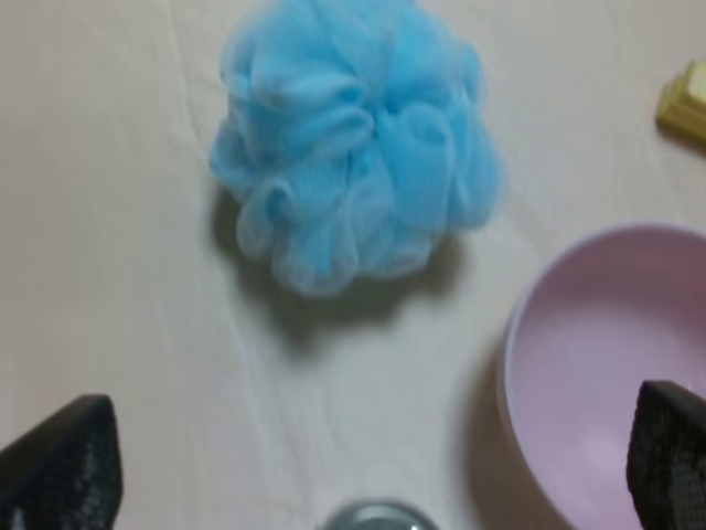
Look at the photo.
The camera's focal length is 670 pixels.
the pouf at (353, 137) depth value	0.266 meters
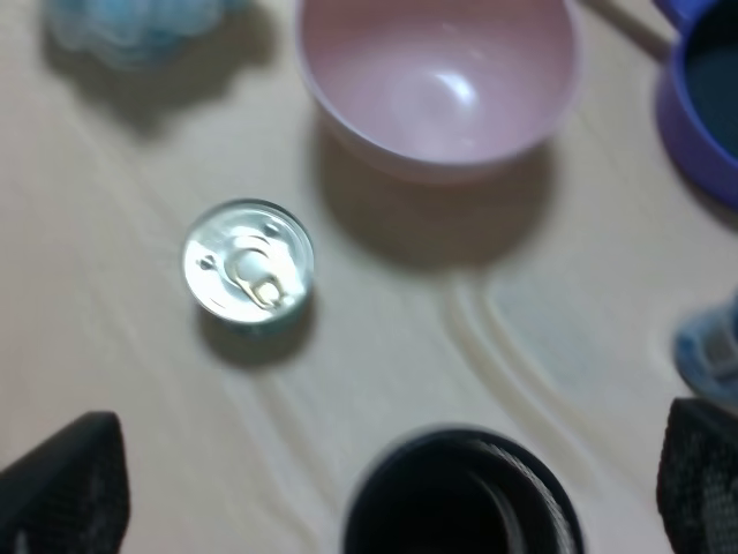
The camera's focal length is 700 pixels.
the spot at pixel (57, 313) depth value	0.370 meters
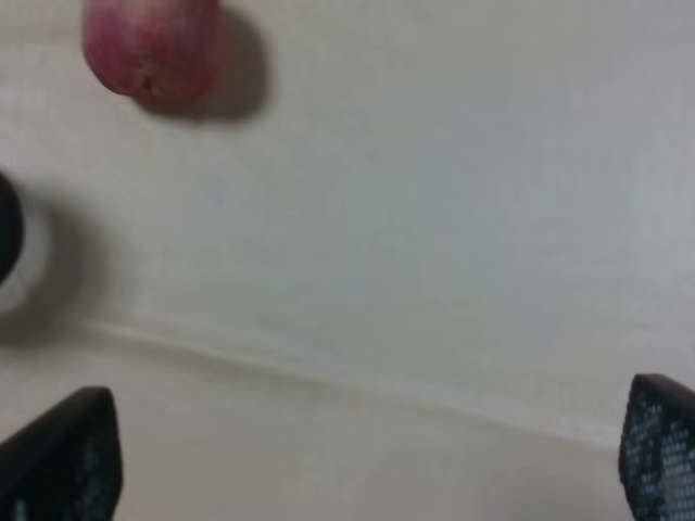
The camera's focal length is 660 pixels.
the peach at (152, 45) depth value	0.305 meters
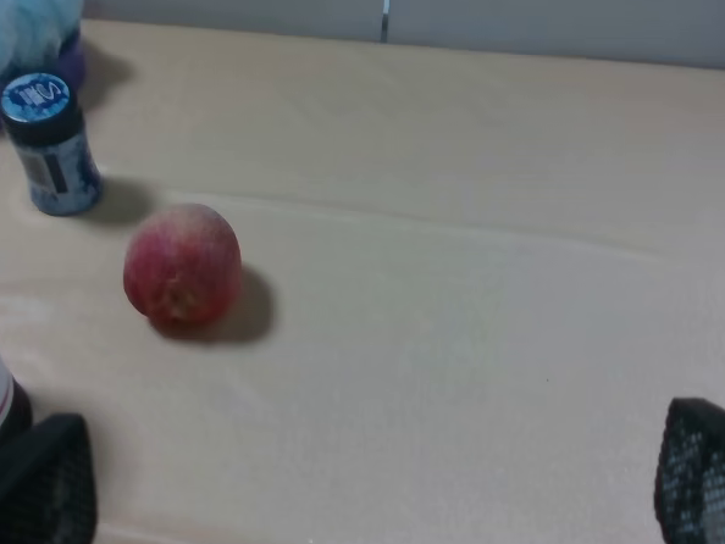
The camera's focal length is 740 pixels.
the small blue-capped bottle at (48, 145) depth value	0.470 meters
